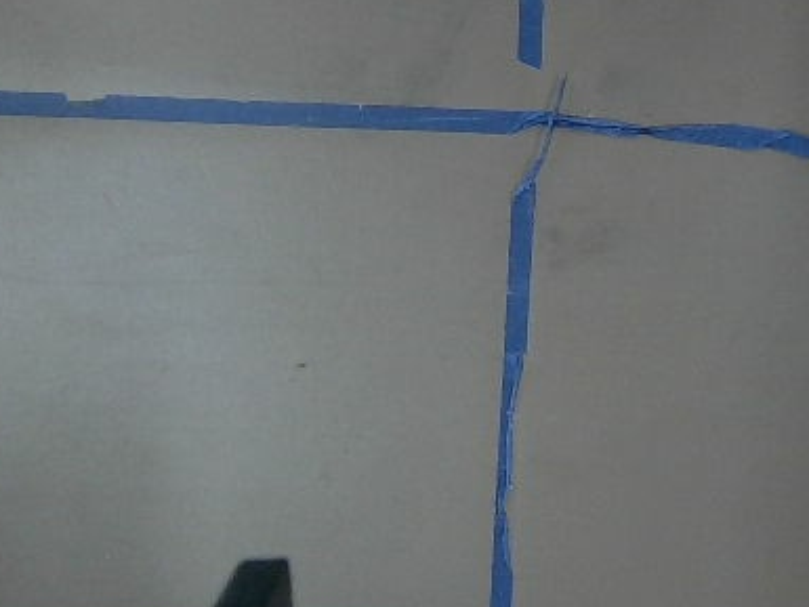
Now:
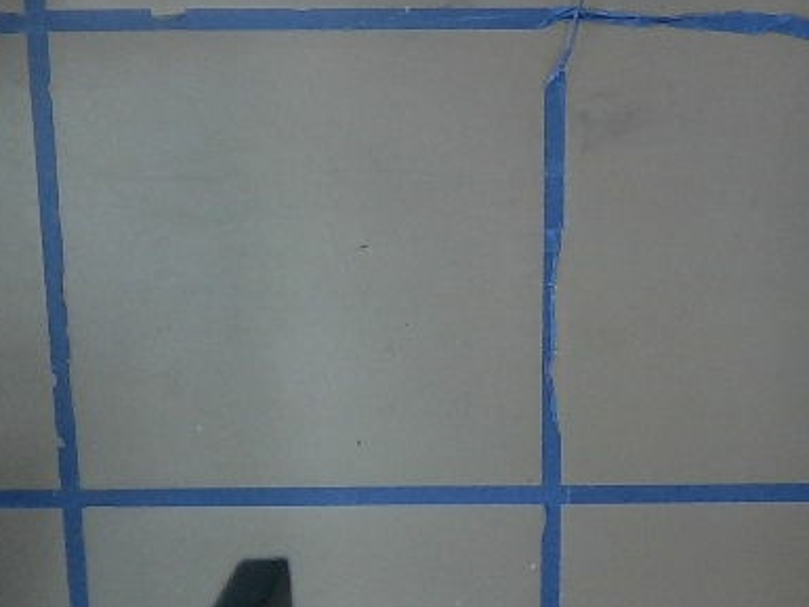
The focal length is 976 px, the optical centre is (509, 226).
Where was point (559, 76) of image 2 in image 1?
[529, 187]
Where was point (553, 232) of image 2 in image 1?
[515, 356]
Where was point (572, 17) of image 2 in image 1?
[546, 123]
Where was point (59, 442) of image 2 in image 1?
out of view
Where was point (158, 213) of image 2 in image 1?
[68, 321]
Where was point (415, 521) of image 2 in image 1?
out of view
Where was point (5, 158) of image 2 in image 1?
out of view
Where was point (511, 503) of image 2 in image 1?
out of view
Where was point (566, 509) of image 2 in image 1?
out of view
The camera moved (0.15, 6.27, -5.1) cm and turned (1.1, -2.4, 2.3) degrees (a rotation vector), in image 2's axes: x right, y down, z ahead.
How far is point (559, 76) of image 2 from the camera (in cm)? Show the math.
In image 1: (529, 187)
Lens distortion: small
Without the rotation = (529, 187) rotated by (-1.1, 2.4, -2.3) degrees = (569, 204)
Shift in y = 204 - 76 = 128 px
Pixels from centre = 204 - 226 = -22 px
Depth = (focal length * move down - pixels from centre * move ahead) / shift = (976 * 6.27 - (-22) * (-5.1)) / 128 = (6119.52 - 112.2) / 128 = 6007.32 / 128 = 46.9 cm
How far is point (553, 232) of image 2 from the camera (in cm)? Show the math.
In image 1: (515, 356)
Lens distortion: small
Without the rotation = (515, 356) rotated by (-1.1, 2.4, -2.3) degrees = (562, 374)
Shift in y = 374 - 232 = 142 px
Pixels from centre = 374 - 226 = 148 px
Depth = (focal length * move down - pixels from centre * move ahead) / shift = (976 * 6.27 - 148 * (-5.1)) / 142 = (6119.52 - (-754.8)) / 142 = 6874.32 / 142 = 48.4 cm
